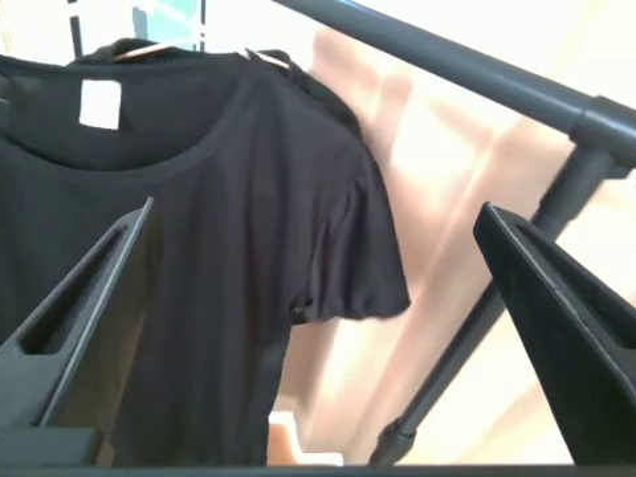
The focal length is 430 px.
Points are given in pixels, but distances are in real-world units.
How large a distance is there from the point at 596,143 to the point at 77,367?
0.882 ft

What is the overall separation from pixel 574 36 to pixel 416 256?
1.062ft

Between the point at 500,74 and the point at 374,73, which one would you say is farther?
the point at 374,73

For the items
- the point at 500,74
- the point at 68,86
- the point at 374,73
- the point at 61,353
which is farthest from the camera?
the point at 374,73

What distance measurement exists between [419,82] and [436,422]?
644mm

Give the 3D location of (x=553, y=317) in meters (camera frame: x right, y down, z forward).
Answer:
(0.060, 0.020, 0.113)

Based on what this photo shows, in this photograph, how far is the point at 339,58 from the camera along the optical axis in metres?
0.575

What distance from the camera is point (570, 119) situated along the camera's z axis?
0.240 metres

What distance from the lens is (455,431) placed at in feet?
2.661

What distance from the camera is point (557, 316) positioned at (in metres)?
0.111

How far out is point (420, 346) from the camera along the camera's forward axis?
0.678 metres

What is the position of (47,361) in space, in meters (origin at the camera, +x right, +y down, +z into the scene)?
(-0.055, 0.025, 0.083)

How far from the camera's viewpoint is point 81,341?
0.089 meters

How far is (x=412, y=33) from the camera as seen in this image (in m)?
0.271

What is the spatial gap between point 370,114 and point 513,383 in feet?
1.492

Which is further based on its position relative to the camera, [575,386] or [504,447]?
[504,447]

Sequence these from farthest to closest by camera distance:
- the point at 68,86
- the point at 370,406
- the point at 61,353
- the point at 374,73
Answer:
the point at 370,406, the point at 374,73, the point at 68,86, the point at 61,353

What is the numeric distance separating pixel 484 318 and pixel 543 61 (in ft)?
0.865

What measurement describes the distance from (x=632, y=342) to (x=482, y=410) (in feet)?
2.361

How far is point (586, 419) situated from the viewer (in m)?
0.101

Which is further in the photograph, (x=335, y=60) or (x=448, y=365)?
(x=335, y=60)

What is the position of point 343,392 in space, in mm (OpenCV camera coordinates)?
(61, 362, 1001)

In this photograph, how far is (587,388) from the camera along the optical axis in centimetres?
10.0
